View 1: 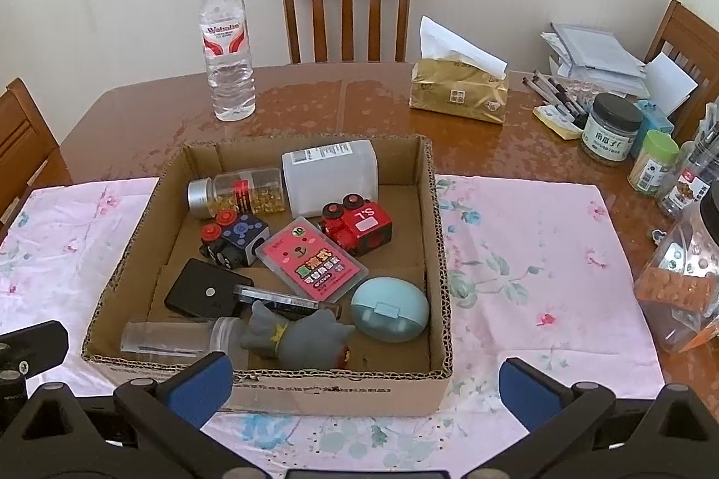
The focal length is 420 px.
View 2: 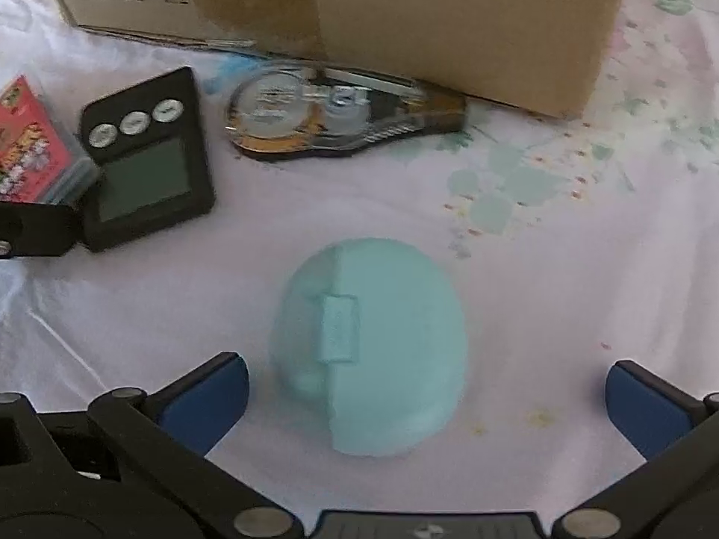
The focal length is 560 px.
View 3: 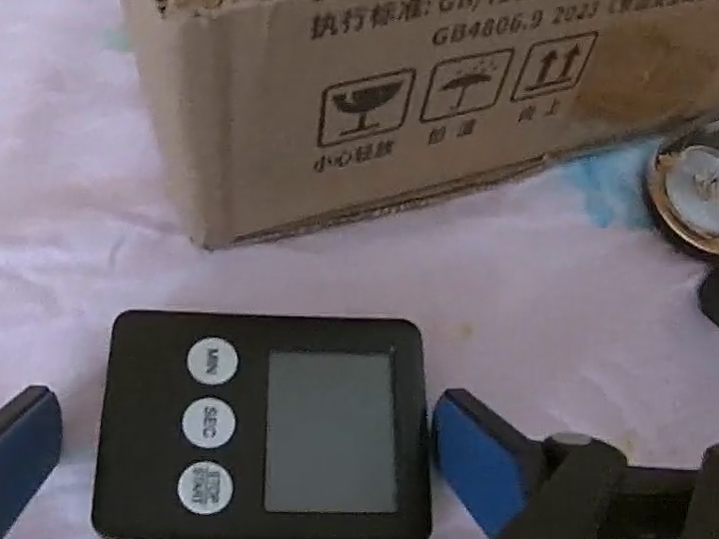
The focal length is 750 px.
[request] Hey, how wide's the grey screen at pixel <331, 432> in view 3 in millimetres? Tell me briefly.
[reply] About 26 mm, judging by the image.
